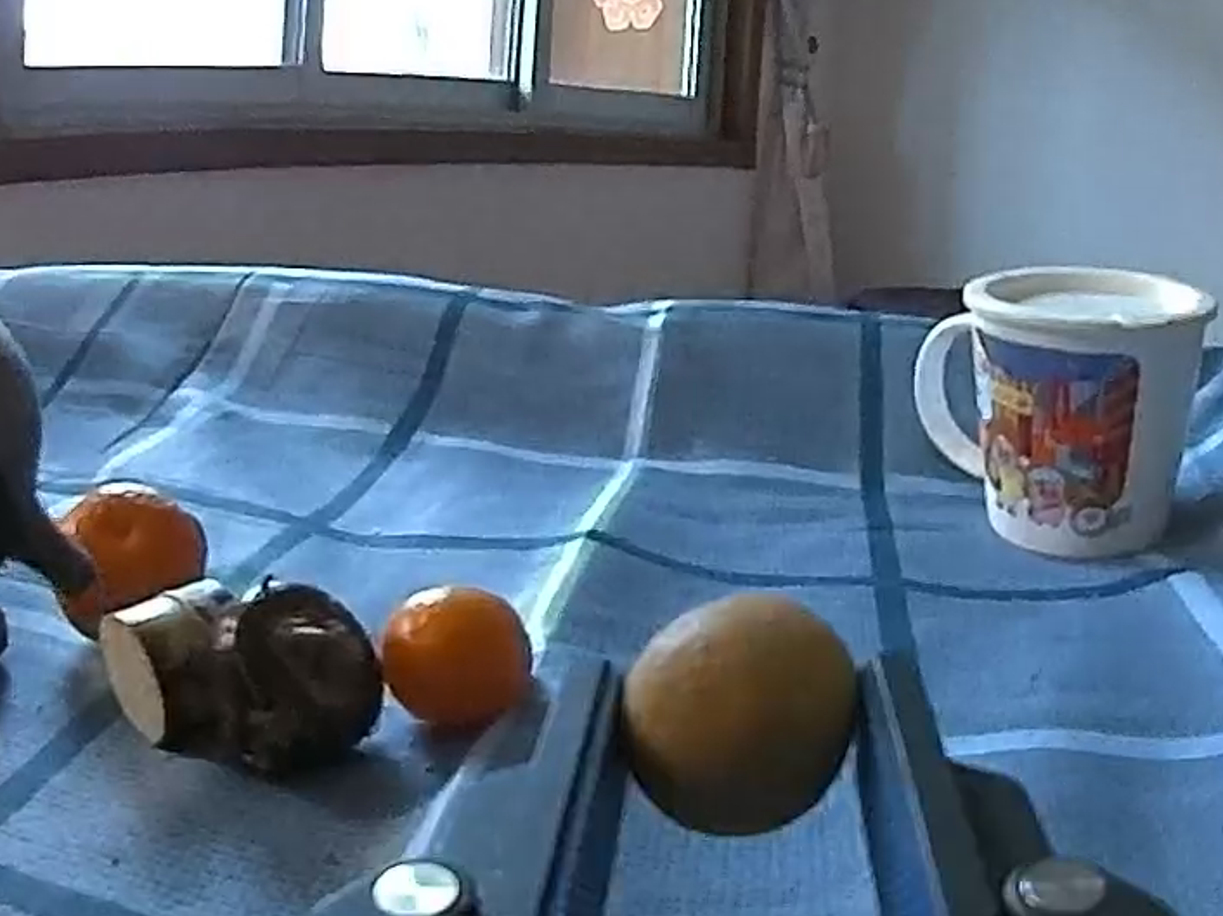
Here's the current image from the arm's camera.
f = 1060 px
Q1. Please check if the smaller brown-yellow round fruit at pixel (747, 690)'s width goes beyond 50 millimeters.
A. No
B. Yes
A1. A.

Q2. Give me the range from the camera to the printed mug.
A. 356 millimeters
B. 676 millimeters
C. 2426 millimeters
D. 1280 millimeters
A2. A.

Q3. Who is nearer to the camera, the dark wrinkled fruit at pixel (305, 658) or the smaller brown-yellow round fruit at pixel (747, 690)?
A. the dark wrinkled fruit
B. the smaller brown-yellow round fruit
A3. B.

